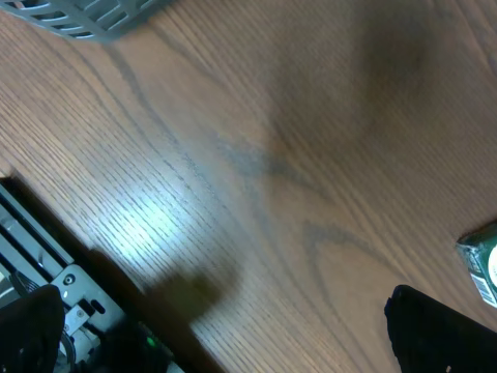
Relative to the gripper, how far over to the left or right is the barcode, in metres? Leave out the unit. Count right as positive.
0.231
What is the remaining forward travel for the fingers to reach the barcode, in metres? Leave out the unit.
0.159
